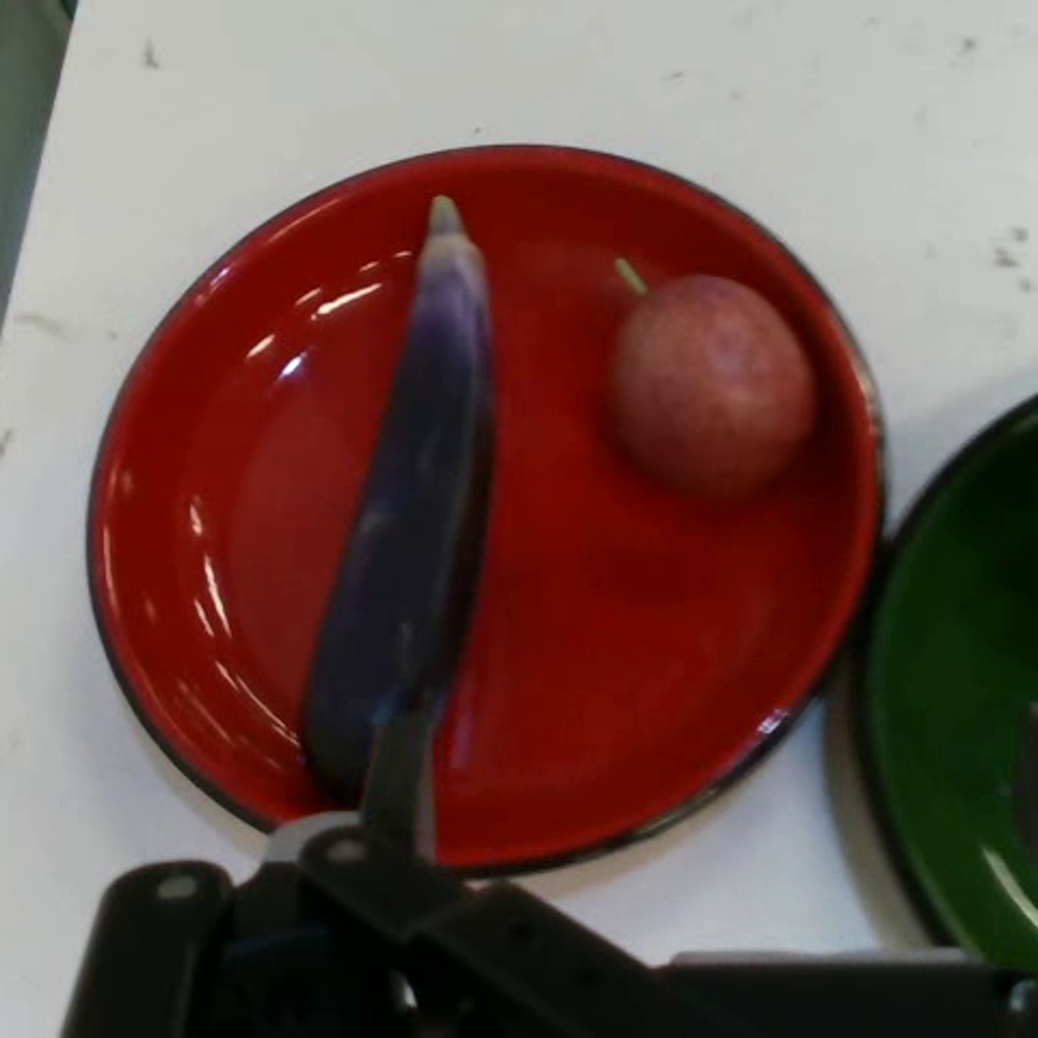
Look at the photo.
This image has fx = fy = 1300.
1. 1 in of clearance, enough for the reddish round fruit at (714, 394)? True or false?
False
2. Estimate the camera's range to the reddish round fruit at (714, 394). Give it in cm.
Roughly 37 cm
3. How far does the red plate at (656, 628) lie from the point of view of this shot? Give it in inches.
Roughly 16 in
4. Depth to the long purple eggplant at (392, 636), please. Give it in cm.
Roughly 37 cm
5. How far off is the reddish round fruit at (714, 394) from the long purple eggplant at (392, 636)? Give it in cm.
Roughly 11 cm
